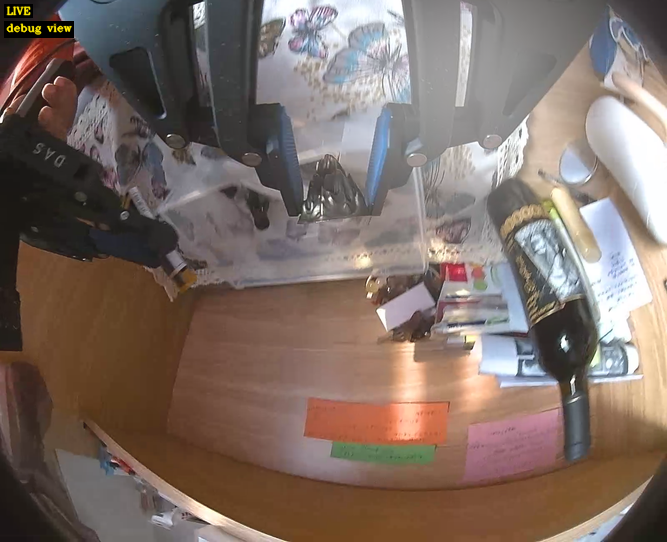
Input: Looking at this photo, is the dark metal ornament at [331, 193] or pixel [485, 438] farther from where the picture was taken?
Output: Pixel [485, 438] is further away.
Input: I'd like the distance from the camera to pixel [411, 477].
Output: Close to 24.6 cm.
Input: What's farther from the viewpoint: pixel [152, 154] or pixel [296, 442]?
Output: Looks like pixel [296, 442].
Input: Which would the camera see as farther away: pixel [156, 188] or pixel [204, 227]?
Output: It would be pixel [204, 227].
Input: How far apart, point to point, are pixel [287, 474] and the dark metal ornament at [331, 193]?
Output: Roughly 38.2 cm.
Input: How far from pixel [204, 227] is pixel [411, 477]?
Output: It's about 46.7 cm.
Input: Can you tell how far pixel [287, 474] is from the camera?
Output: It's 28.7 cm away.
